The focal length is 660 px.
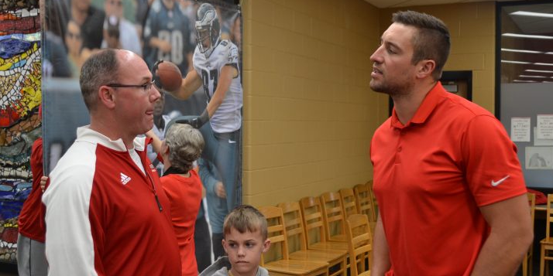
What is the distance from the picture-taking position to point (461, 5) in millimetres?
7799

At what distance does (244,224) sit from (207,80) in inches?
76.8

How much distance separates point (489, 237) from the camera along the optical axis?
5.74 ft

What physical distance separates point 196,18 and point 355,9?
3376mm

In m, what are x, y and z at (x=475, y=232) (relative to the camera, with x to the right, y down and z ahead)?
(0.55, 0.26, 1.83)

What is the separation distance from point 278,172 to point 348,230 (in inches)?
52.5

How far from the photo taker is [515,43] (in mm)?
7729

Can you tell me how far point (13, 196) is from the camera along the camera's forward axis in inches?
233

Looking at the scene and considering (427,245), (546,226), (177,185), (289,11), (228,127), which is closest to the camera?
(427,245)

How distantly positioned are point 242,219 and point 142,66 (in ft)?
3.88

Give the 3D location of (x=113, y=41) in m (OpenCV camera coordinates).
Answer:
(-0.89, -0.53, 3.60)

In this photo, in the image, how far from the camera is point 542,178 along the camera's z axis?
7.50 meters

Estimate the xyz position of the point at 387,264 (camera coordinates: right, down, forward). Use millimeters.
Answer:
(370, 423, 2188)

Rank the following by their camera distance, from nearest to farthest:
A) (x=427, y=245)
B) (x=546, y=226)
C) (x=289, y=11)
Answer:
(x=427, y=245), (x=289, y=11), (x=546, y=226)

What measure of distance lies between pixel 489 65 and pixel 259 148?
3.62 meters

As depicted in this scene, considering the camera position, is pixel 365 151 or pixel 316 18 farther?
pixel 365 151

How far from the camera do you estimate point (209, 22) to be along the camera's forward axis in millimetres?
4585

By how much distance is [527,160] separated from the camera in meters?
7.58

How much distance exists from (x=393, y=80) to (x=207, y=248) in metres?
2.83

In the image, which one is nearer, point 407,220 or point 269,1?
point 407,220

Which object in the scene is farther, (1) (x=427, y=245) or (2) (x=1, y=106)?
(2) (x=1, y=106)

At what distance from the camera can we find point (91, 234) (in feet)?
5.34

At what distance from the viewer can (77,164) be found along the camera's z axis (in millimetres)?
1663
